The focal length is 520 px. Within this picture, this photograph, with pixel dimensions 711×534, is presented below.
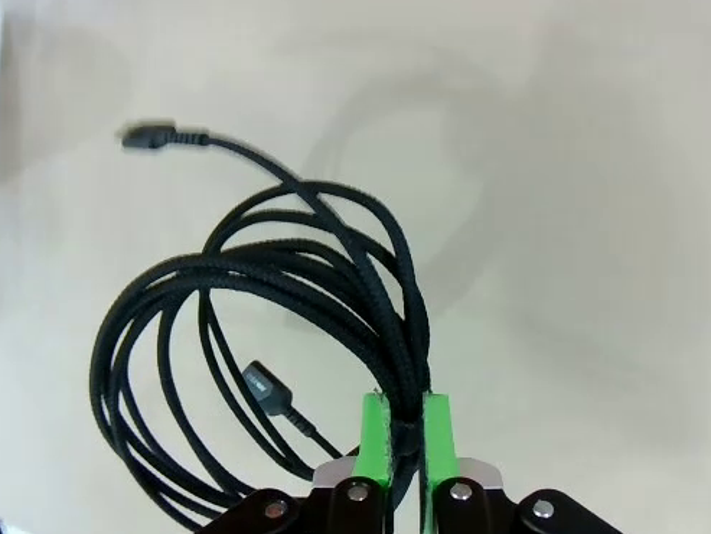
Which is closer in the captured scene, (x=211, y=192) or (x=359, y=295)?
(x=359, y=295)

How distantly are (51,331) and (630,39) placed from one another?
0.457 meters

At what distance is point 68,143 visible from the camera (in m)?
0.342

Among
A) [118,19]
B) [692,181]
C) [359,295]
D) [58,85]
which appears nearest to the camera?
[359,295]

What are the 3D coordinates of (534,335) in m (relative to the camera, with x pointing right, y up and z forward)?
(0.103, -0.039, 0.292)

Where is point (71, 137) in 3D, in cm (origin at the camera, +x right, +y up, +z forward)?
(-20.8, 9.5, 34.0)

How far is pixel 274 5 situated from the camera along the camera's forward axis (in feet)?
0.955

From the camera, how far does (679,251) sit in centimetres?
26.3

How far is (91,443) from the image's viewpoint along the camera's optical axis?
39.3 centimetres

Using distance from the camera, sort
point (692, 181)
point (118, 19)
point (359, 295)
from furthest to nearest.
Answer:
point (118, 19)
point (692, 181)
point (359, 295)

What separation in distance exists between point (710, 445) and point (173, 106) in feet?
1.361

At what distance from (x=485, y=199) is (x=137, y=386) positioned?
27.8cm

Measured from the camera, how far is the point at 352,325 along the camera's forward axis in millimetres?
142

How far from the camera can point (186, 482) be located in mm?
178

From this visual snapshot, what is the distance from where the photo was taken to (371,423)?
0.129 metres

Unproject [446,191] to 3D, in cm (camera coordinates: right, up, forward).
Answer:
(5.0, 4.2, 29.0)

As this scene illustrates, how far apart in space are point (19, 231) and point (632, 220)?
17.32 inches

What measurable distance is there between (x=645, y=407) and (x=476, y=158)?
18.5 centimetres

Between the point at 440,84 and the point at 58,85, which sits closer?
the point at 440,84

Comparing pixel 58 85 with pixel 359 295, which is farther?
pixel 58 85

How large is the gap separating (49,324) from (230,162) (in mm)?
211

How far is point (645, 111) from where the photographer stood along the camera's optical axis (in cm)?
25.5

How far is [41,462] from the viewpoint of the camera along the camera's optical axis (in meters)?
0.418
